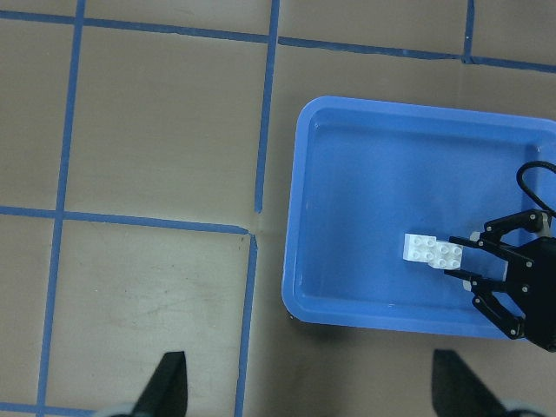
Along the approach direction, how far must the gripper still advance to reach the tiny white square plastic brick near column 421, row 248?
roughly 32.3 centimetres

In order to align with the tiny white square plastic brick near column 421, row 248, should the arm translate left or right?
right

